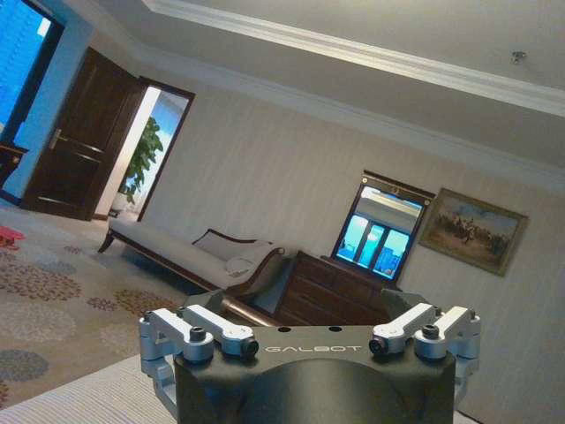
With the surface at (134, 397) set to zero depth, the surface at (478, 58) sits at 1.36 m.
Between the surface at (128, 26) and the surface at (134, 397), the distance is 4.17 m.
The camera's distance to the surface at (551, 405) comes out to 3.01 m.
Seen from the camera, the surface at (128, 26) lies at a depth of 3.90 m.
The surface at (389, 50) lies at roughly 2.66 m from the camera.
Subtracting the depth of the surface at (484, 111) from that of the surface at (470, 192) gives 0.65 m.
The segment joining the surface at (484, 111) and the surface at (551, 405) has a length of 2.58 m.
Straight-line distance, the surface at (478, 58) to the surface at (470, 192): 1.41 m.
